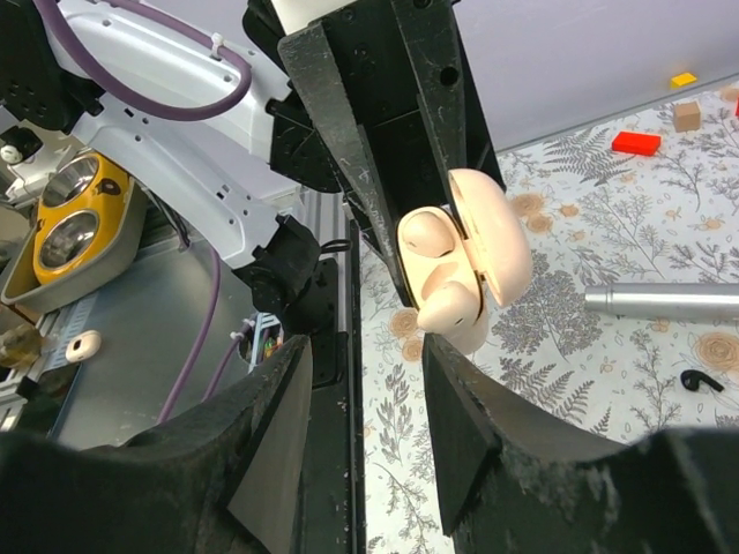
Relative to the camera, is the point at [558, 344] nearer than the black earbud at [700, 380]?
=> No
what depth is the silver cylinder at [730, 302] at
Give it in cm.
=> 42.5 cm
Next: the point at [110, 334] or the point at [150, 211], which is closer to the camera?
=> The point at [110, 334]
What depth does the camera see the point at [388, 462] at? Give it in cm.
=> 47.3 cm
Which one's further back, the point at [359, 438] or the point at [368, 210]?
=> The point at [359, 438]
